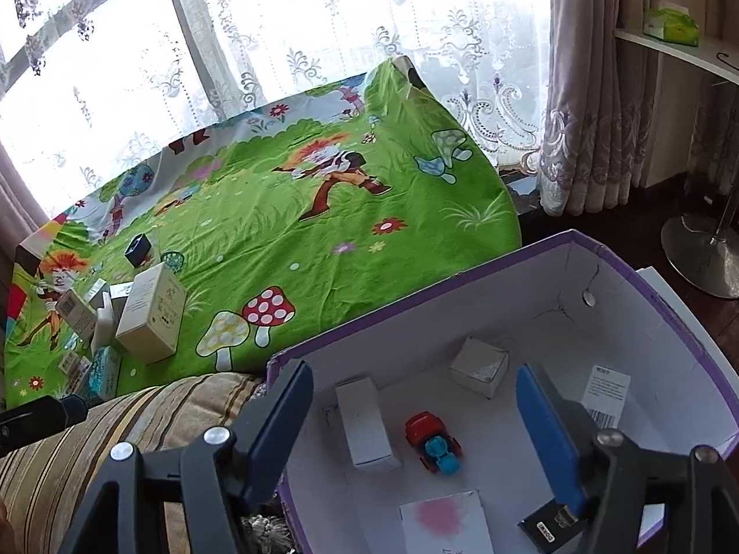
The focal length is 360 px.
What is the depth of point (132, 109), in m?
0.623
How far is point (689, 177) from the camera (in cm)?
120.2
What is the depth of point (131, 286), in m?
0.318
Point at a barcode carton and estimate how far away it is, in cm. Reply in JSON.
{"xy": [606, 393], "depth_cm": 27.3}
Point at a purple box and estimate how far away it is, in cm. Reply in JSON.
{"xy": [696, 350], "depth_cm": 20.7}
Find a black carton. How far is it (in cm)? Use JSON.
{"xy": [549, 526], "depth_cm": 20.7}
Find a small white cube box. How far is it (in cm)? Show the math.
Position in the image: (480, 367)
Edge pixels: (456, 355), (503, 378)
Apparent span = √((503 − 456)² + (378 − 355)²) = 52 px
Real span ≈ 5.0 cm
Depth = focal length × real span / apparent span = 360 × 5.0 / 52 = 34.6 cm
